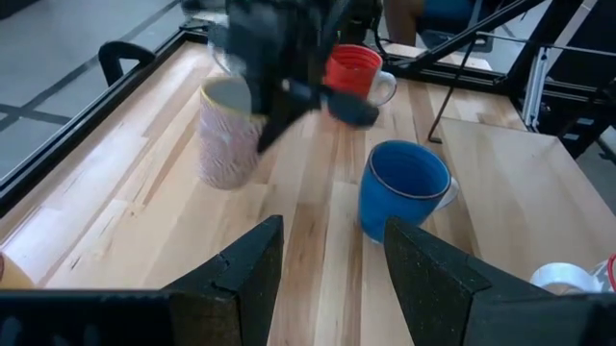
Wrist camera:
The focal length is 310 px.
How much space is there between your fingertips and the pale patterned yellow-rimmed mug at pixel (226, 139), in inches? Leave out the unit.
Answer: 9.0
